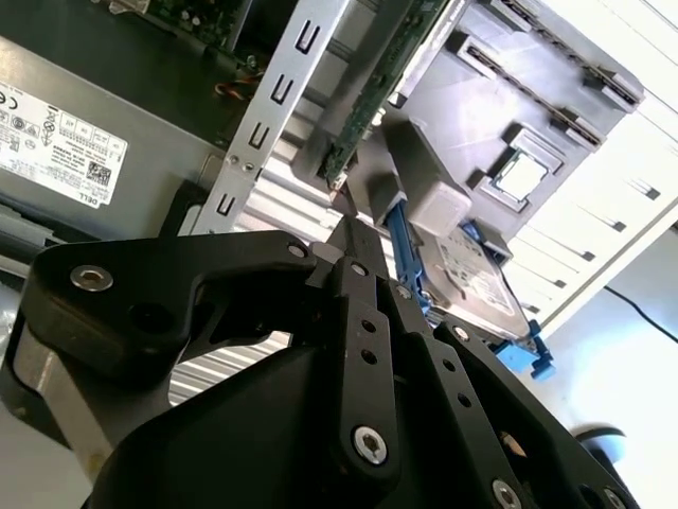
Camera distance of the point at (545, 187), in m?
0.370m.
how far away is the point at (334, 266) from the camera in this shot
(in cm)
12.4cm.
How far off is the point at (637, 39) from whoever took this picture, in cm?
31.7cm.
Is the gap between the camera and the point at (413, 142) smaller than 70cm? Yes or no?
Yes.
